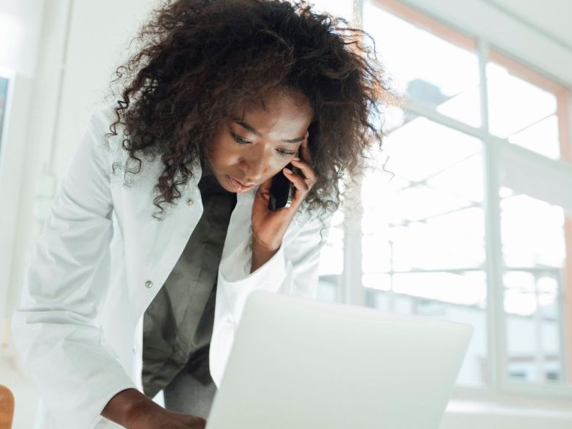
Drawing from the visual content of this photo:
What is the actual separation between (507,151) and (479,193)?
383 millimetres

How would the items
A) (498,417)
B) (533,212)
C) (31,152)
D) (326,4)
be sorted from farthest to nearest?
(533,212) > (498,417) > (31,152) > (326,4)

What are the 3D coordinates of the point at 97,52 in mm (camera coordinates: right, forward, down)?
(-670, 2343, -575)

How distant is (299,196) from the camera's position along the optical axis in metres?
1.37

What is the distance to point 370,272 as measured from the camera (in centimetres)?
337

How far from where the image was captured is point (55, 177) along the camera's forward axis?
2166mm

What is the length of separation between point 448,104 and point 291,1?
281cm

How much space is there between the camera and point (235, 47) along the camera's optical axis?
4.15 feet

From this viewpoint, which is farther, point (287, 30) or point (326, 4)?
point (326, 4)

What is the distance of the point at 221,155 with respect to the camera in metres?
1.25

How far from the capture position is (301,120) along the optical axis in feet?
4.06

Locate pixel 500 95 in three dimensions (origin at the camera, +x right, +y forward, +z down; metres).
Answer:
(1.40, 4.44, -0.77)

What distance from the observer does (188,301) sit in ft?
4.38

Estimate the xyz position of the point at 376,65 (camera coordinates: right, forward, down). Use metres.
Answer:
(0.20, 1.49, -0.33)

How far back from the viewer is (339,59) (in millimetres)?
1327

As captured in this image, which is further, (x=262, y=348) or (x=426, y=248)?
(x=426, y=248)

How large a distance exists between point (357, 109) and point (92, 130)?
1.77ft

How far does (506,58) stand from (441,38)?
62 cm

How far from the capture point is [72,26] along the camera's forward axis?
2307 millimetres

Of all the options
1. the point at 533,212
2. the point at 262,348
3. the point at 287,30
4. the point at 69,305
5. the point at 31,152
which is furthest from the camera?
the point at 533,212

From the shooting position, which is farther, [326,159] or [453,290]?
[453,290]

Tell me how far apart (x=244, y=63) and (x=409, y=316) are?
67 cm

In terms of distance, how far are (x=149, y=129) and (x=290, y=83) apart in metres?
0.29
